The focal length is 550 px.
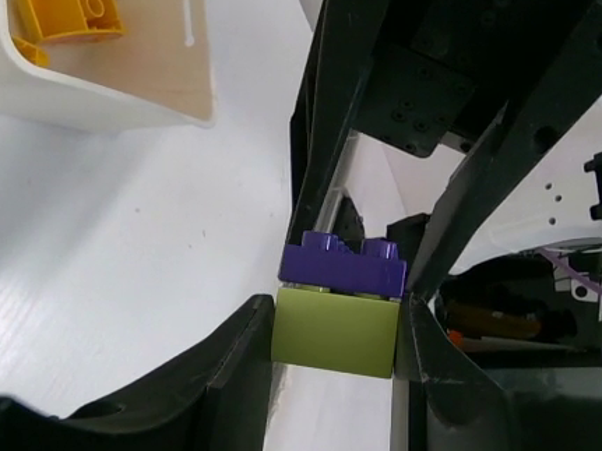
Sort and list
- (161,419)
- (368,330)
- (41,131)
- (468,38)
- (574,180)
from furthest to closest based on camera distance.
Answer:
1. (574,180)
2. (41,131)
3. (468,38)
4. (368,330)
5. (161,419)

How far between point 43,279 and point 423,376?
29.5cm

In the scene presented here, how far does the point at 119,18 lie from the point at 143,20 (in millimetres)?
19

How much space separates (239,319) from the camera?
0.12 metres

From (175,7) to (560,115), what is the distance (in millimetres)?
273

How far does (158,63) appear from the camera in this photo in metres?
0.36

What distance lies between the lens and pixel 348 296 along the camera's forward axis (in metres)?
0.14

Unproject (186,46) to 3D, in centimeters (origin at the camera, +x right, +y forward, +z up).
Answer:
(-7.1, 35.6, 11.2)

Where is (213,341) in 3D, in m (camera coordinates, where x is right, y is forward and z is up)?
(-0.017, 0.108, -0.023)

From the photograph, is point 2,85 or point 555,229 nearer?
point 2,85

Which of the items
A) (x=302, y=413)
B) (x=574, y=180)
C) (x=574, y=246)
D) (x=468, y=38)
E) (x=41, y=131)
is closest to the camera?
(x=468, y=38)

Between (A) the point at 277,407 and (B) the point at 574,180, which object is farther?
(A) the point at 277,407

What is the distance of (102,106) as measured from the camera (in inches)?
11.63

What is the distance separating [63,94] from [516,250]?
426 mm

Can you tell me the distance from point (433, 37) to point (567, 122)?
0.05 metres

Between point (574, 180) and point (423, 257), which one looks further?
point (574, 180)

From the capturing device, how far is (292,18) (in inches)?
26.87

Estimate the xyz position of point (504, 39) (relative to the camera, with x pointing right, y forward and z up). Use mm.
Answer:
(64, 171, 59)

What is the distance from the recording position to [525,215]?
51.2 centimetres

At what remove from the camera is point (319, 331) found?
0.14 meters

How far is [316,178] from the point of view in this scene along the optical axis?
0.18 metres

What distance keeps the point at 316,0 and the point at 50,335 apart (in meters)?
0.60

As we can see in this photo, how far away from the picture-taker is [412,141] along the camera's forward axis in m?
0.22
